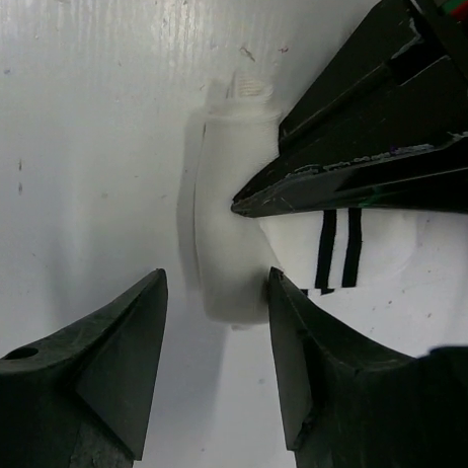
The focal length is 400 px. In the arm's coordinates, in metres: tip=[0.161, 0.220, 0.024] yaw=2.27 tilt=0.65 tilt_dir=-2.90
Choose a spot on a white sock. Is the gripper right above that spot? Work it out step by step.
White sock: at (232, 242)
Going straight down, the gripper lands at: (207, 267)
Error right in the image ~ 0.010 m
Error up in the image ~ 0.010 m
Image right, in the arm's axes = (cos(yaw), sin(yaw)) = (cos(2.27), sin(2.27)) = (-0.644, 0.765)
Image up, in the arm's axes = (-sin(yaw), cos(yaw)) = (-0.765, -0.644)
Move = error right * image right + error up * image up = 0.010 * (-0.644, 0.765) + 0.010 * (-0.765, -0.644) = (-0.014, 0.001) m
Goal = tip + move = (0.161, 0.220) + (-0.014, 0.001) = (0.147, 0.221) m
Distance to move = sqrt((-0.014)**2 + 0.001**2) = 0.014 m
Lined up (within 0.02 m)? 0.014 < 0.02, so yes
